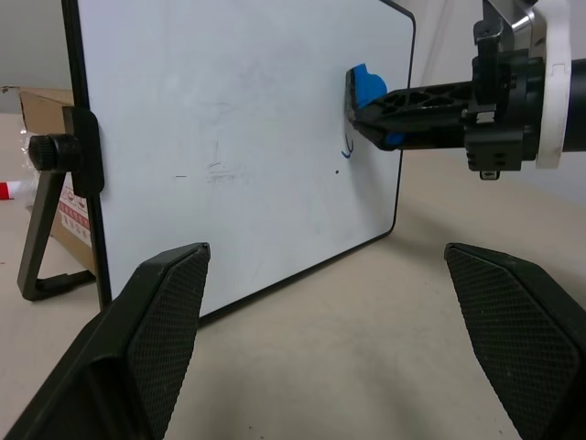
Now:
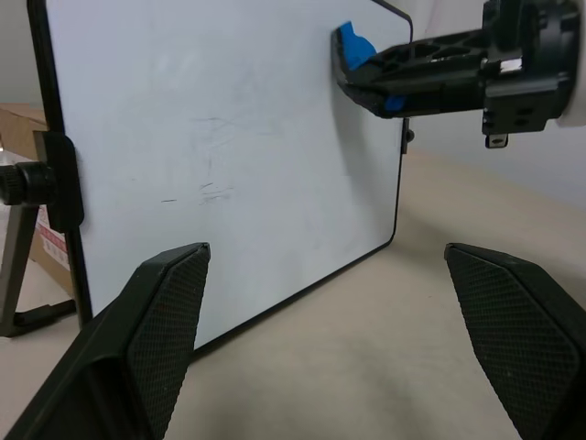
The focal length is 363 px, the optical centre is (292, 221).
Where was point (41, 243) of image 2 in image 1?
[60, 218]
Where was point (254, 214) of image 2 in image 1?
[257, 195]
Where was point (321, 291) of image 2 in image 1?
[320, 275]
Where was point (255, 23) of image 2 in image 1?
[263, 17]
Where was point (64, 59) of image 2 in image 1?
[92, 43]
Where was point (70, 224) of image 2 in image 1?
[91, 191]
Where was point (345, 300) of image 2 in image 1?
[342, 283]
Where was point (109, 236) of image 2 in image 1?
[125, 205]
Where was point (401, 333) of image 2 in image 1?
[394, 314]
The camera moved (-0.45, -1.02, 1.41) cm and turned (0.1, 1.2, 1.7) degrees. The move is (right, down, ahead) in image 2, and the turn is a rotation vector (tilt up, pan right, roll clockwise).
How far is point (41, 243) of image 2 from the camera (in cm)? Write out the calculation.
In image 1: (60, 218)
Lens distortion: small
Corrected for the turn = (60, 218) rotated by (-0.1, -1.2, -1.7) degrees = (49, 226)
Disparity in y = 226 - 243 = -17 px
Pixels from centre = 226 - 221 = 5 px
Depth = (focal length × move down - pixels from centre × move ahead) / disparity = (363 × (-1.02) - 5 × 1.41) / (-17) = (-370.26 - 7.05) / (-17) = -377.31 / (-17) = 22.2 cm
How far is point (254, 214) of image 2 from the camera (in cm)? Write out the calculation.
In image 1: (257, 195)
Lens distortion: small
Corrected for the turn = (257, 195) rotated by (-0.1, -1.2, -1.7) degrees = (249, 197)
Disparity in y = 197 - 214 = -17 px
Pixels from centre = 197 - 221 = -24 px
Depth = (focal length × move down - pixels from centre × move ahead) / disparity = (363 × (-1.02) - (-24) × 1.41) / (-17) = (-370.26 - (-33.84)) / (-17) = -336.42 / (-17) = 19.8 cm
